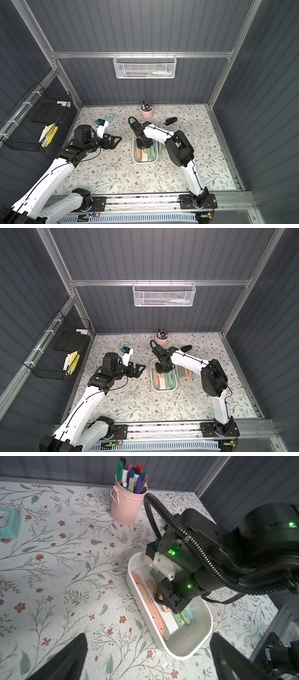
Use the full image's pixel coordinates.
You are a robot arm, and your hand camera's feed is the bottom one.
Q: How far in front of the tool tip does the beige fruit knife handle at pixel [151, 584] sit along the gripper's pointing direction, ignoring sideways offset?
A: 0.241 m
